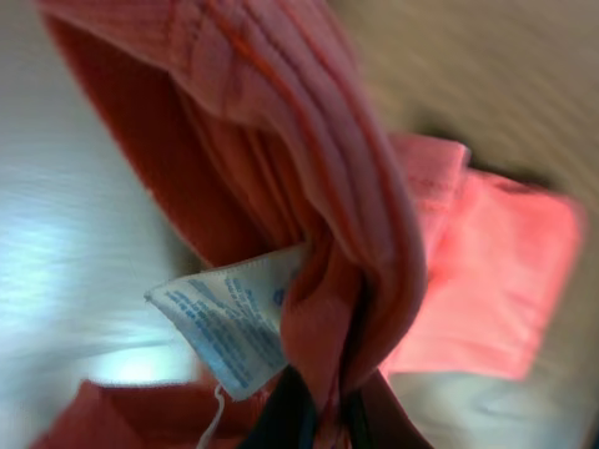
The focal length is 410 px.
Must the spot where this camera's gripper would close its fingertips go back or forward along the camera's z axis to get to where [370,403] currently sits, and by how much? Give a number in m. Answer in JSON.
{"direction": "back", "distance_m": 0.030}

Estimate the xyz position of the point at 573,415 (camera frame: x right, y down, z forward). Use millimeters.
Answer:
(360, 253, 501)

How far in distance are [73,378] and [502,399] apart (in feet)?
1.328

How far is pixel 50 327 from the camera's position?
22.5cm

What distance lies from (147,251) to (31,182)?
0.207 feet

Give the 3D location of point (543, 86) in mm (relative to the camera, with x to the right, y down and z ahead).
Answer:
(193, -109, 304)

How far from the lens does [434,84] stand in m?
0.267

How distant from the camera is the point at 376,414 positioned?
0.200 feet

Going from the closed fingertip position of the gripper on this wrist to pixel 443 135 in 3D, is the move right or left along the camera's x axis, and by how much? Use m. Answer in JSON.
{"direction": "right", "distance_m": 0.097}

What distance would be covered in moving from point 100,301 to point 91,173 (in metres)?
0.071

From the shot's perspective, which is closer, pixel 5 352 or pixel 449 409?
pixel 5 352

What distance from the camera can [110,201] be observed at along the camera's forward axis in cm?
21.6

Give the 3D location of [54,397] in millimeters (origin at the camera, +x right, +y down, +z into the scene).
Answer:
(-138, 97, 238)

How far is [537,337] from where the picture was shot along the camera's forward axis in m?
0.406

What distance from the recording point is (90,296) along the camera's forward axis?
0.747 ft

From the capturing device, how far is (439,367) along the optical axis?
0.353m

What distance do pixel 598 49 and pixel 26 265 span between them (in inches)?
16.93

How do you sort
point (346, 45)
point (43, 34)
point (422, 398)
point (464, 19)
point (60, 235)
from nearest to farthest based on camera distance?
1. point (43, 34)
2. point (60, 235)
3. point (346, 45)
4. point (464, 19)
5. point (422, 398)

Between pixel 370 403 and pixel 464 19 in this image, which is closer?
pixel 370 403

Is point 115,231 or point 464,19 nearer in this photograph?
point 115,231

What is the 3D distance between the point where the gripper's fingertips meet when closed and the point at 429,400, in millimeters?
328

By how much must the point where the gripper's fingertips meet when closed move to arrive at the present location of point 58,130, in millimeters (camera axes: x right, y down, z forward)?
(-120, -78, 103)

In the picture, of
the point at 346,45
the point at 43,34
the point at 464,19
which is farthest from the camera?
the point at 464,19

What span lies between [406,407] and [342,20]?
320mm

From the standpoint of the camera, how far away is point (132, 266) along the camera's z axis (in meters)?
0.231

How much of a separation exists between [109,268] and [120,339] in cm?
4.5

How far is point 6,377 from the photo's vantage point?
22.5 centimetres
